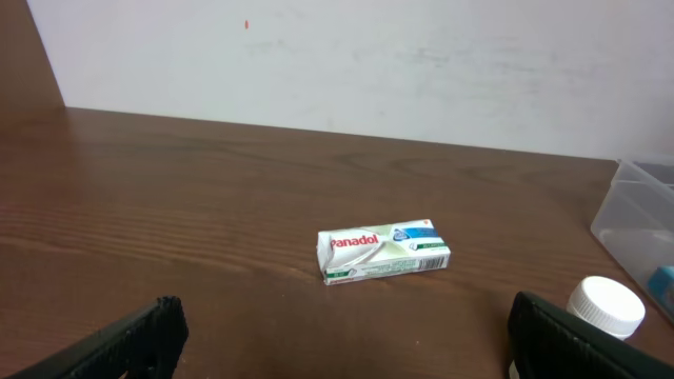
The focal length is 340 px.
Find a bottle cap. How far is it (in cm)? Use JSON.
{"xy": [605, 308], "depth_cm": 17.3}
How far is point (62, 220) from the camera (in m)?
0.362
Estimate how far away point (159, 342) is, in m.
0.083
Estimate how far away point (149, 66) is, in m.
0.580
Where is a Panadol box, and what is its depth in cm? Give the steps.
Location: (383, 253)
Edge pixels: (317, 259), (447, 244)
Size in the image = √((447 − 317)² + (259 − 244)²) = 131 px
Actual size ≈ 12.5 cm
Depth = focal length × actual size / size in the image = 340 × 12.5 / 131 = 32.4 cm
